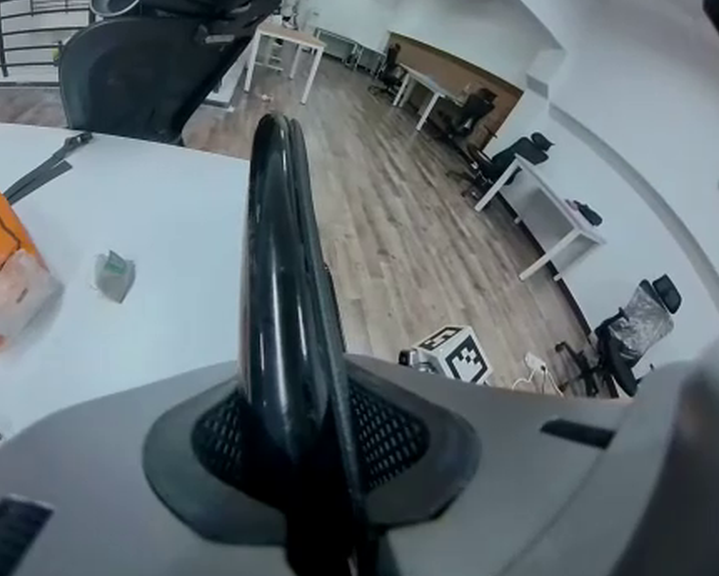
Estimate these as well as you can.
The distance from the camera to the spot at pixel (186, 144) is 1.251 metres.
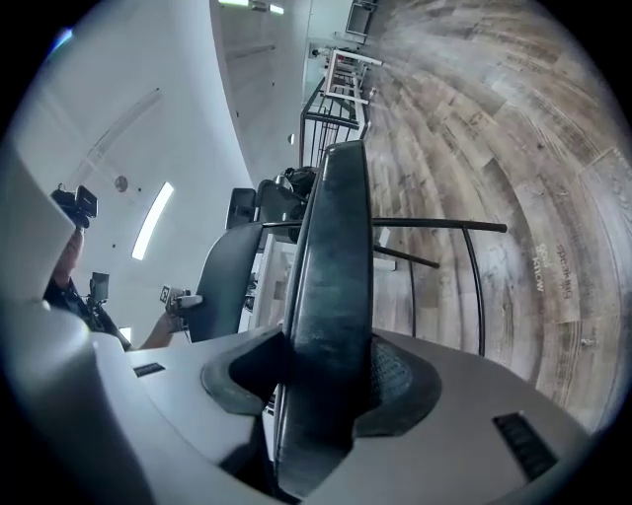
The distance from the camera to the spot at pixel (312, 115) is 1.824 metres.
